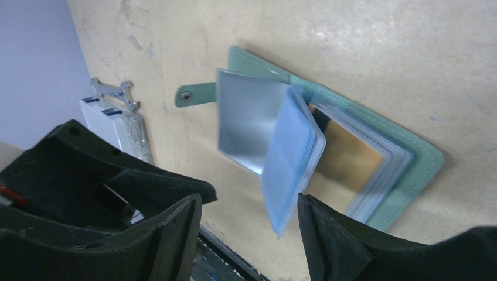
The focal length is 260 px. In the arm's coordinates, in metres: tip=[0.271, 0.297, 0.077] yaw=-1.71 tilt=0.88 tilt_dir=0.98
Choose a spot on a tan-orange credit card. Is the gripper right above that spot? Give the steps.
Tan-orange credit card: at (351, 159)
Spot straight below the gripper: (283, 186)
Gap right in the image ~ 0.031 m
Gap up in the image ~ 0.022 m
Image right, in the arm's axes = (cos(yaw), sin(yaw)) = (cos(-1.71), sin(-1.71)) = (-0.139, -0.990)
Image up, in the arm's axes = (-sin(yaw), cos(yaw)) = (0.990, -0.139)
Move = gap right * image right + gap up * image up = 0.031 * (-0.139, -0.990) + 0.022 * (0.990, -0.139) = (0.017, -0.034) m
New position = tip + move = (0.271, 0.297) + (0.017, -0.034) = (0.288, 0.263) m
Length of the move = sqrt(0.017**2 + (-0.034)**2) = 0.038 m
Lined up (within 0.02 m)? 0.038 >= 0.02, so no
